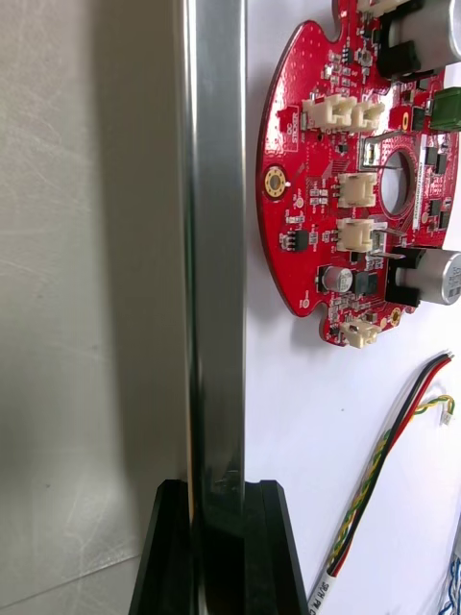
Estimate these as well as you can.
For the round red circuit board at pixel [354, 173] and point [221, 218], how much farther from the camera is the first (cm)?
3.5 centimetres
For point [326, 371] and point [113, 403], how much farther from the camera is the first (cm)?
3.0 centimetres
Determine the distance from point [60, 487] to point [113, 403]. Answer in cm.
2.5 centimetres
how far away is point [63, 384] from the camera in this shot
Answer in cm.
9.0 centimetres
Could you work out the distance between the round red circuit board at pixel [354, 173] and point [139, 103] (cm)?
5.5 centimetres
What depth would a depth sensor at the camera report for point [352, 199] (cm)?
9.4 centimetres
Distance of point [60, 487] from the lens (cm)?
9.5 centimetres
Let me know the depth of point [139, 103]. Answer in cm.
8.4 centimetres
